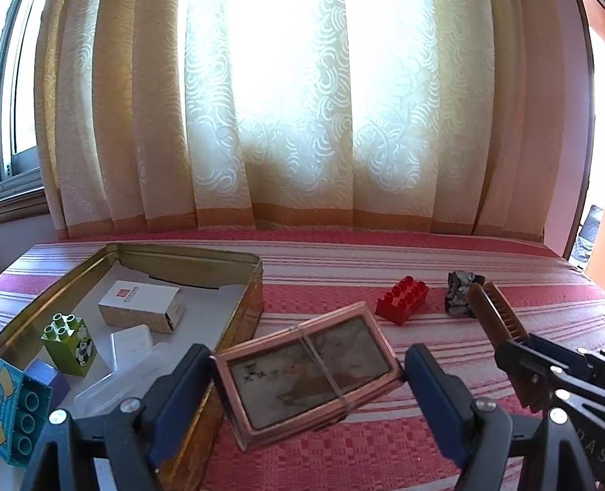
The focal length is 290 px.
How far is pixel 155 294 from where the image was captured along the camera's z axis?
0.742ft

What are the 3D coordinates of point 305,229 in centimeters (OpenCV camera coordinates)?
(0.5, -2.7, 46.9)

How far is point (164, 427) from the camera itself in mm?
62

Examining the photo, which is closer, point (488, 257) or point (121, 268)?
point (121, 268)

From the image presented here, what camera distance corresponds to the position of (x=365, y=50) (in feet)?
1.144

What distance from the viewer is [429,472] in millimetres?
118

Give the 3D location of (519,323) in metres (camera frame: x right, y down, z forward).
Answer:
(0.144, 0.048, 0.141)

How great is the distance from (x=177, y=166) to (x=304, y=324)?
374 mm

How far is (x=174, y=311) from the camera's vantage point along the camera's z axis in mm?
224

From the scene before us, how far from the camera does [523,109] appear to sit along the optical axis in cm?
36.3

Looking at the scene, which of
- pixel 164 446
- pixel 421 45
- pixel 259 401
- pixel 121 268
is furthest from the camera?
pixel 421 45

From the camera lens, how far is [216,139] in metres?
0.371

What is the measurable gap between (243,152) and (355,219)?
0.723ft

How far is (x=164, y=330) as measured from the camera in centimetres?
21.5

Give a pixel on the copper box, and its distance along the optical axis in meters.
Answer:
(304, 373), 0.099 meters

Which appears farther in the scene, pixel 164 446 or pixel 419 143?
pixel 419 143

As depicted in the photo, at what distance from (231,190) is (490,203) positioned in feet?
1.572
